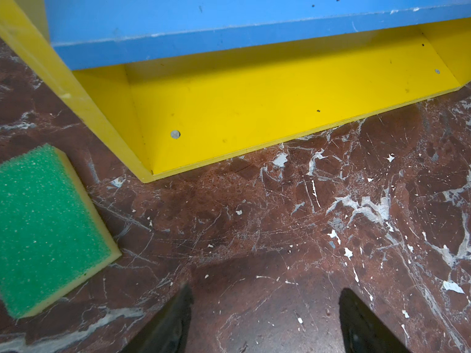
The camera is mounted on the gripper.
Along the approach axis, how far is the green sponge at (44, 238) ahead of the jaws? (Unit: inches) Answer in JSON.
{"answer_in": 2.7}
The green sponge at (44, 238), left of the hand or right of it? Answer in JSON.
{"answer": "left"}
